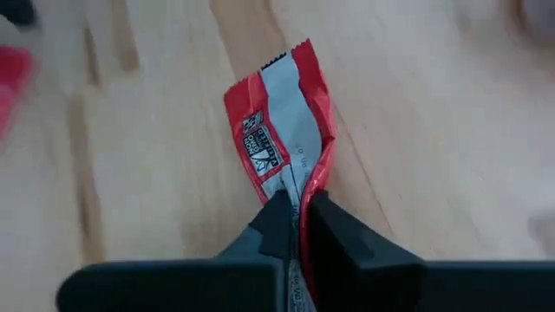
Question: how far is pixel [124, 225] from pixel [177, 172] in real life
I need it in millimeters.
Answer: The distance is about 33 millimeters.

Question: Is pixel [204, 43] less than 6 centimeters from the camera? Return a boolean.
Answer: false

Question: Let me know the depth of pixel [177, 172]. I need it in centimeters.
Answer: The camera is 13.0 centimeters from pixel [177, 172].

